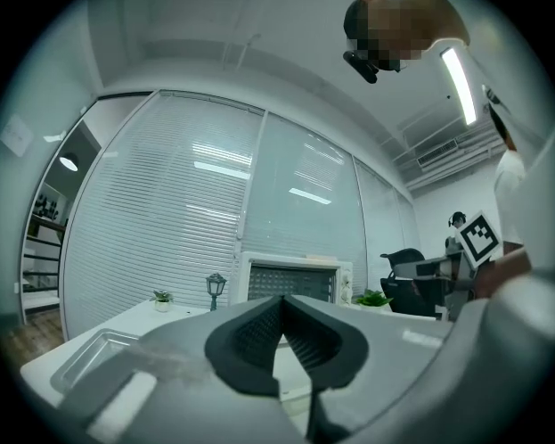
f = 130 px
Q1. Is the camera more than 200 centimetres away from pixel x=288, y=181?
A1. nope

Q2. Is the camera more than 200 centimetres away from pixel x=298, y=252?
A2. nope

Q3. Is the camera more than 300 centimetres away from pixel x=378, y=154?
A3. nope

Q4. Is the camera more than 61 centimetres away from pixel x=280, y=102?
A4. yep

